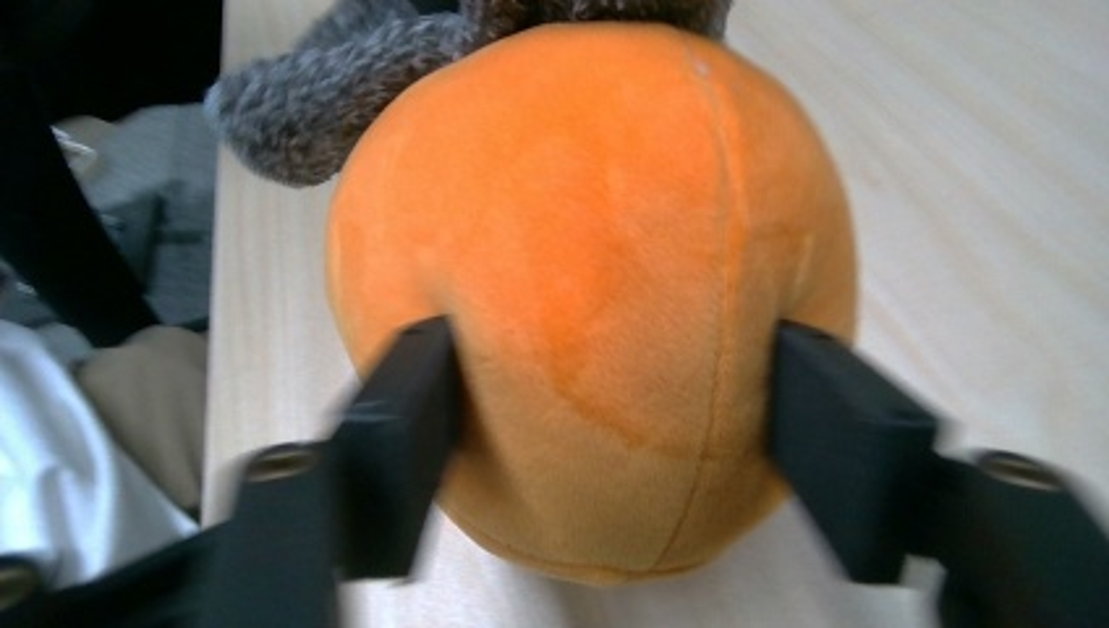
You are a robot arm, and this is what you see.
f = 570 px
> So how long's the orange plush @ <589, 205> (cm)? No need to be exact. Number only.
10
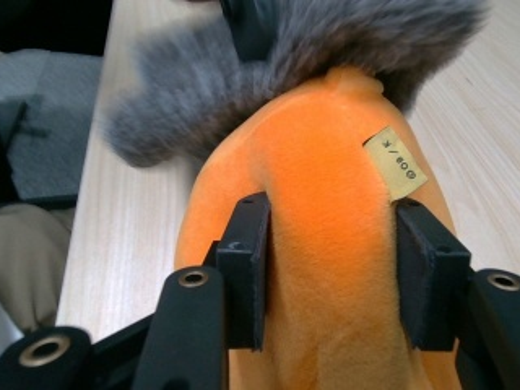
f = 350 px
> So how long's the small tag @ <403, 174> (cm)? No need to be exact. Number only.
2
